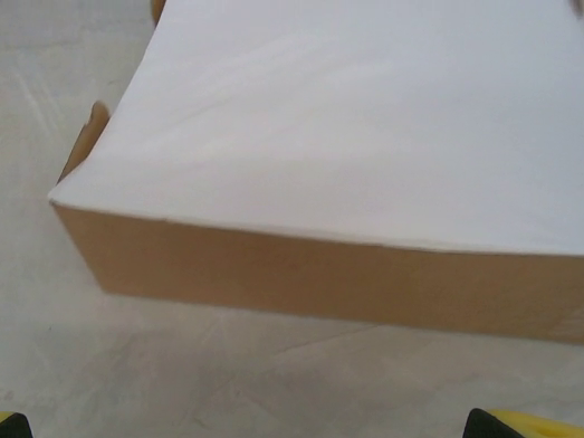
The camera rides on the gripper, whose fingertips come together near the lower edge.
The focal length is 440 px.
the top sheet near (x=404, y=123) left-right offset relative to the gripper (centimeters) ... right by 5.8
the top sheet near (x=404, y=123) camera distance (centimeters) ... 15.8
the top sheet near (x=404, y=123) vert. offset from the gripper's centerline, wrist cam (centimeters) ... up by 5.1
